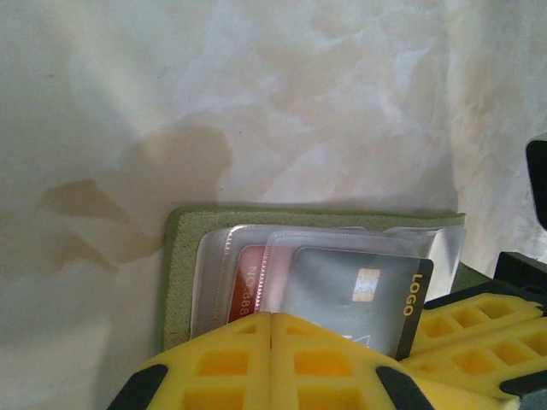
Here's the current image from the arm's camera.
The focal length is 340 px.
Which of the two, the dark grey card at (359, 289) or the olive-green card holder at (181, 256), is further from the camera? The more distant is the dark grey card.
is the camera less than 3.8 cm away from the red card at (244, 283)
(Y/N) N
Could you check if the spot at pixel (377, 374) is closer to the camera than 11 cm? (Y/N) Y
